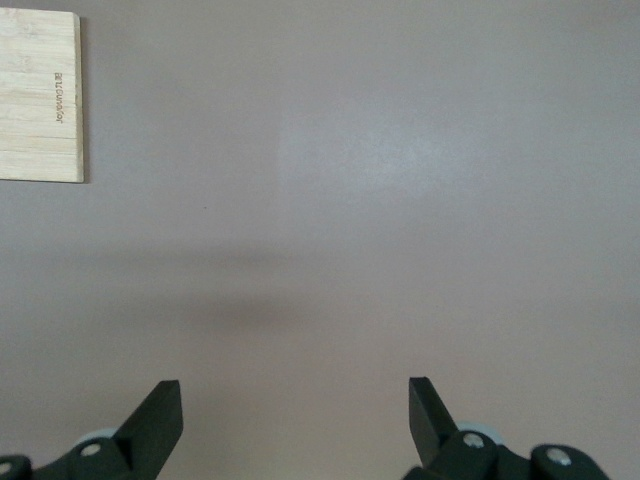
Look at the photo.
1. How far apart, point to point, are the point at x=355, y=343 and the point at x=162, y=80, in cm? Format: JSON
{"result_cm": 50.3}
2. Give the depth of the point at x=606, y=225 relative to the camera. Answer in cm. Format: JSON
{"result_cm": 60.7}
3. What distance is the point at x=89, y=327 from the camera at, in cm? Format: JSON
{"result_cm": 61.9}
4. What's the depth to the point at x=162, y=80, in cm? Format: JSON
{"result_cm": 57.4}
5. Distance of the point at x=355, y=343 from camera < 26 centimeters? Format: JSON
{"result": false}
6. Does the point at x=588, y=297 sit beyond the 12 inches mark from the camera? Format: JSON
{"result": true}
